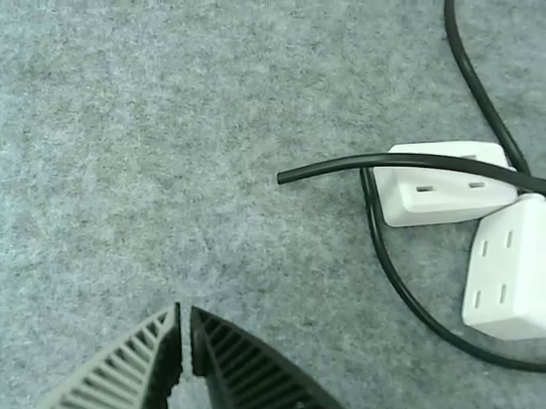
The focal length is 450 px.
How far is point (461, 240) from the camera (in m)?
0.181
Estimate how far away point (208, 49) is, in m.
0.205
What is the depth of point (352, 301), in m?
0.176
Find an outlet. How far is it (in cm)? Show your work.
Position in the image: (504, 297)
Edges: (504, 208), (504, 340)
Size in pixels = 340 - 208 = 132 px
Actual size ≈ 4.7 cm
Depth = focal length * actual size / size in pixels = 450 * 4.7 / 132 = 16.0 cm
